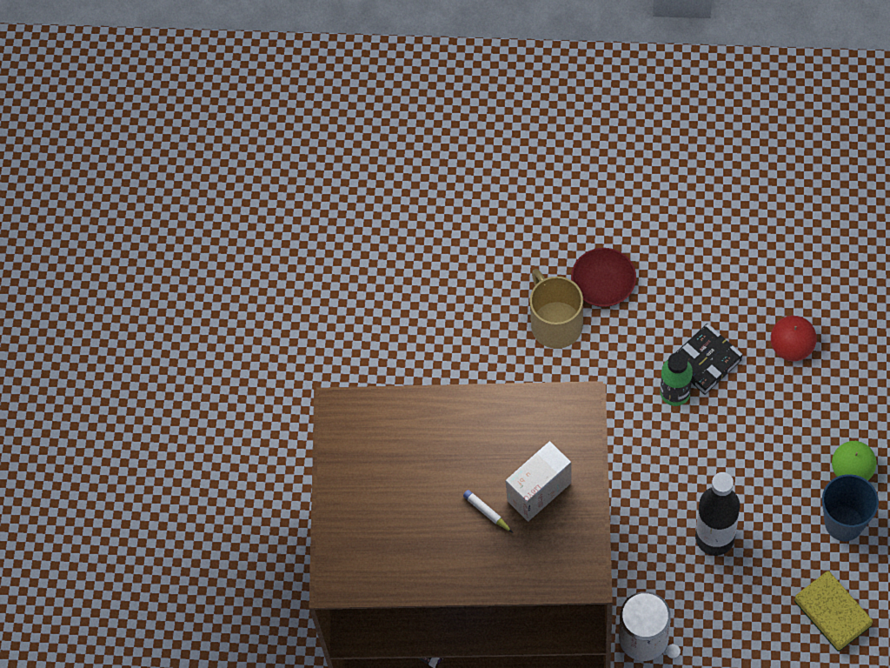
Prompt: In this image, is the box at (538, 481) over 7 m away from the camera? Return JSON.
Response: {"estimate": false}

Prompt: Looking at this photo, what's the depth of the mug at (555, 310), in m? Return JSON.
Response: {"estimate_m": 3.91}

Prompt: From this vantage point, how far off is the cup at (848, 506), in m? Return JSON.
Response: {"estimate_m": 3.75}

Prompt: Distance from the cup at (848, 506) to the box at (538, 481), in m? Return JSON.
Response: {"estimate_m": 0.72}

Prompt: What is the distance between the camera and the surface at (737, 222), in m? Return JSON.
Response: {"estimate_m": 3.96}

